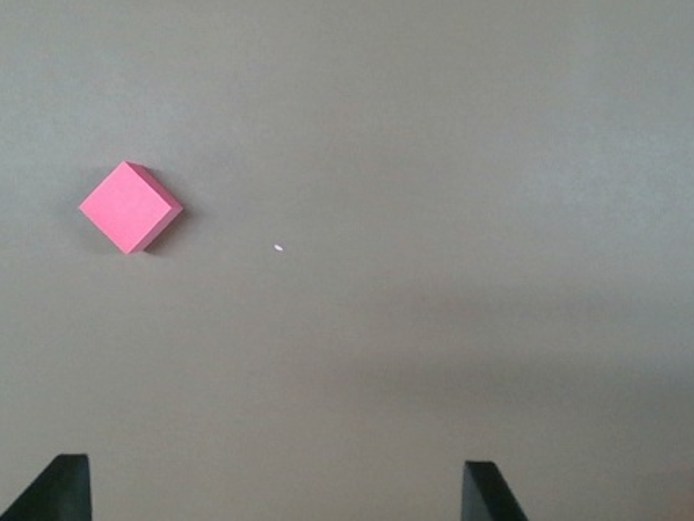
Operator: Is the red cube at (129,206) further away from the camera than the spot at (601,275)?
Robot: No.
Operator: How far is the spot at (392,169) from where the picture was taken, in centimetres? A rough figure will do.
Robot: 63 cm.
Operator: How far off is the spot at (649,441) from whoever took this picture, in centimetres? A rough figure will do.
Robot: 68 cm.
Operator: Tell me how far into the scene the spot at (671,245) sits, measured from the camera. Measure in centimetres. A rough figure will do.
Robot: 66 cm.
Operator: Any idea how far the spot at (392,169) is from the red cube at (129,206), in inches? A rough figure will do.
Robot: 10 in.
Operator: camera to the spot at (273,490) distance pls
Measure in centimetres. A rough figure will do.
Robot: 64 cm.
